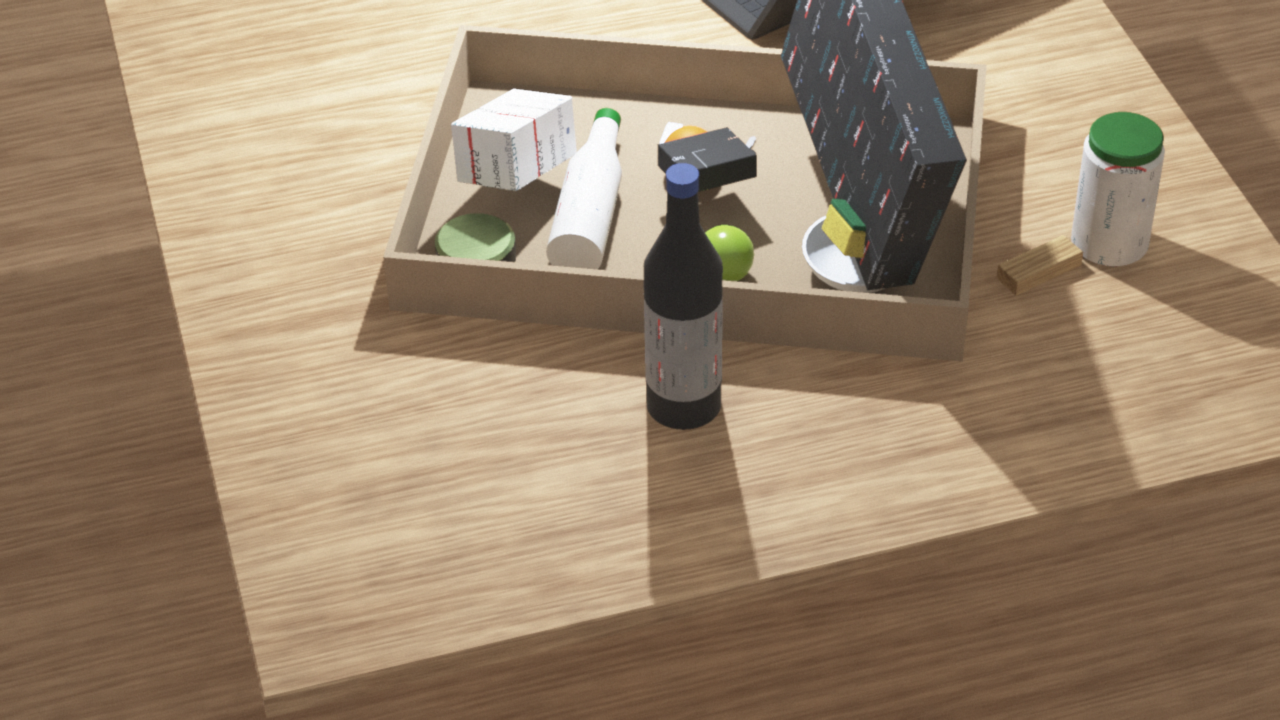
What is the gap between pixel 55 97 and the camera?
404.2 centimetres

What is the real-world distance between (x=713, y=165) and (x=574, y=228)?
16.4 cm

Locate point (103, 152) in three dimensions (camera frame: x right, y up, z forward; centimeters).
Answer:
(-86.6, 33.5, 393.8)

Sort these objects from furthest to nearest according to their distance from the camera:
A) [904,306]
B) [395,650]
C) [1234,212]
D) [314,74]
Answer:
[314,74] > [1234,212] > [904,306] > [395,650]

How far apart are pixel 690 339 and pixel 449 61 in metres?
0.573

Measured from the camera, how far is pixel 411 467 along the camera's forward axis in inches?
94.62

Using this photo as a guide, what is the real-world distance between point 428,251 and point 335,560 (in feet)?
1.440

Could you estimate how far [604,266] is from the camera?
8.544 feet

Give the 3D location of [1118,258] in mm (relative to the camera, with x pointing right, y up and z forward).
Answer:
(506, 107, 2579)

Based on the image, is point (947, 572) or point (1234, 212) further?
point (947, 572)

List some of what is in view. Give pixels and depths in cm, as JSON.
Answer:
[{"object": "jar", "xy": [1118, 188], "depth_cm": 251.2}, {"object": "block", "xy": [1039, 265], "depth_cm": 256.8}]

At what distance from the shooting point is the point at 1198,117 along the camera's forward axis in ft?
12.973

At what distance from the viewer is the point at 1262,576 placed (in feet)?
10.698

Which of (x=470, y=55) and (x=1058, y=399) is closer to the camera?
(x=1058, y=399)

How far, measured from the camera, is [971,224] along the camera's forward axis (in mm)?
2534

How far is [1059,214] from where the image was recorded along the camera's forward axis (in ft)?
8.715

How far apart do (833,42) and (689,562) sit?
0.581 m

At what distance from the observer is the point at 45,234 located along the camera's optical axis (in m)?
3.797
